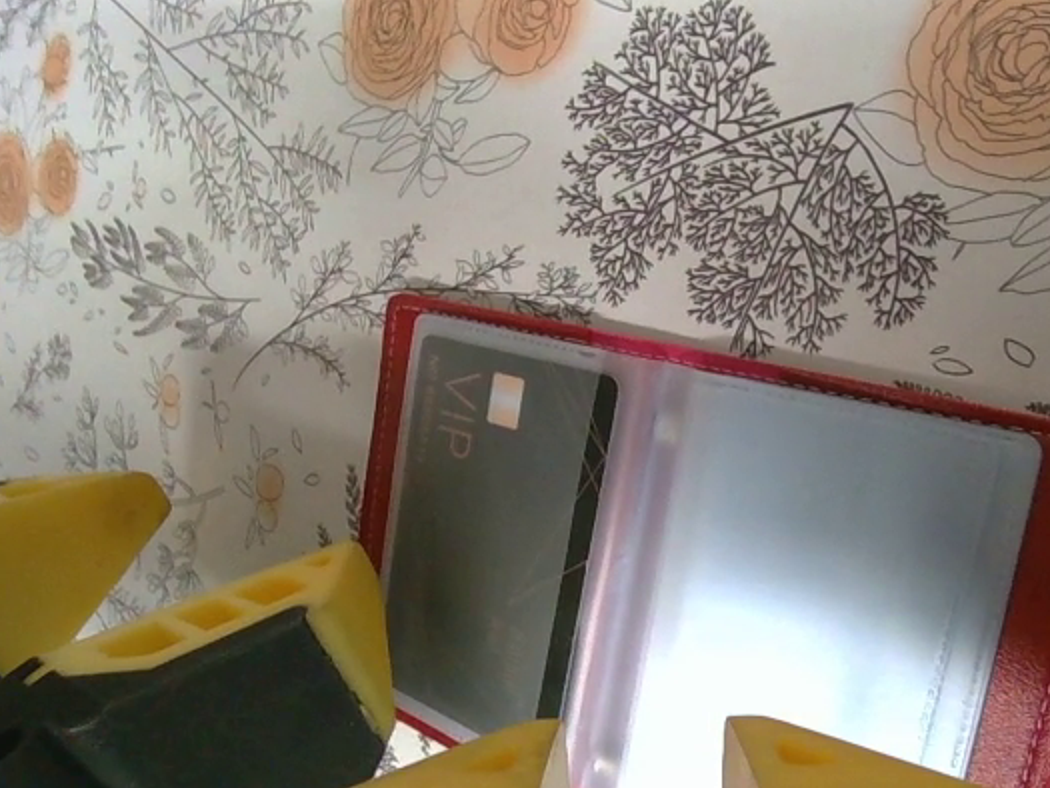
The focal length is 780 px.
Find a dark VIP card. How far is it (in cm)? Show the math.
Location: (507, 431)
Endpoints: (455, 720), (520, 354)
Span in pixels = sqrt((520 - 455)**2 + (720 - 354)**2) = 372 px
Actual span ~ 8.6 cm
Distance from the camera = focal length * actual span / span in pixels = 780 * 8.6 / 372 = 18.0 cm
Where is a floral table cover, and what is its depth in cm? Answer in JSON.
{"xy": [983, 187], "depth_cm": 12.7}
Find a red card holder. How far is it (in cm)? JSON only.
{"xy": [1037, 711], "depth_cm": 12.4}
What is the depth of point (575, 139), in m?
0.166
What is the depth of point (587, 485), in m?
0.158
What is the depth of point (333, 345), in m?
0.209
